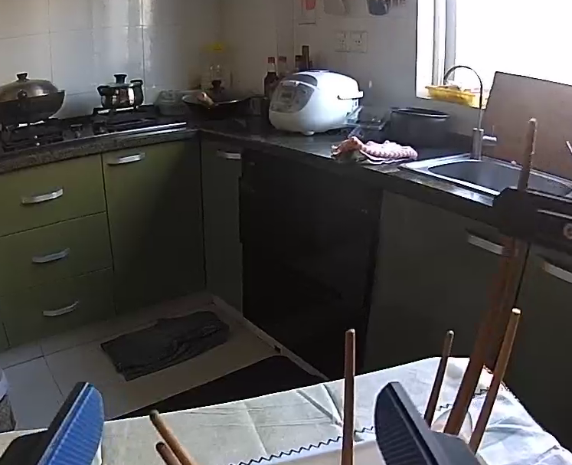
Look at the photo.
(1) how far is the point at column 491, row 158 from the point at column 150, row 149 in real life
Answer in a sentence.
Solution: The direct distance between the point at column 150, row 149 and the point at column 491, row 158 works out to 117 cm.
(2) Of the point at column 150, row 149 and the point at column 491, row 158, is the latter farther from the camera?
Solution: no
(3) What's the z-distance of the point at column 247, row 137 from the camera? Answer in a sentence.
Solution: In camera coordinates, the point at column 247, row 137 has a depth of 156 cm.
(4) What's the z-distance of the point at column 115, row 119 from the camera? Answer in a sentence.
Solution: The point at column 115, row 119 has a depth from the camera of 178 cm.
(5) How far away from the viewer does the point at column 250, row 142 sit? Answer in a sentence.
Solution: The camera sees the point at column 250, row 142 at a depth of 152 cm.
